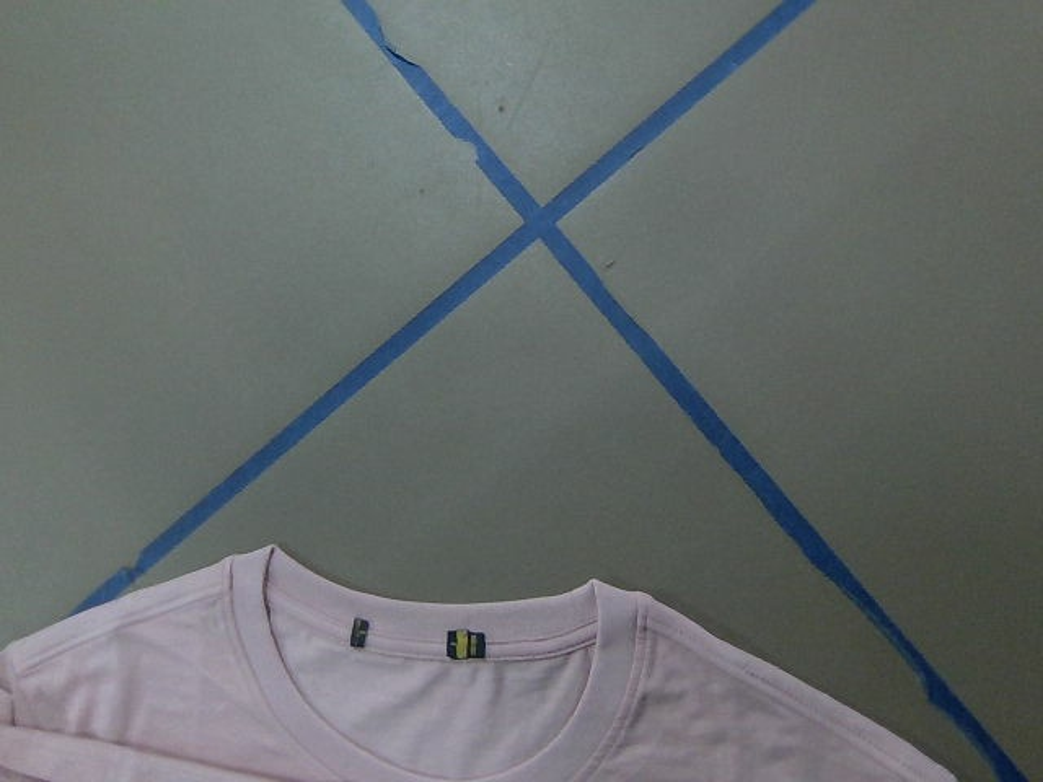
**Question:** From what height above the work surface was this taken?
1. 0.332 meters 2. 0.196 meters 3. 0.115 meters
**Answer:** 1. 0.332 meters

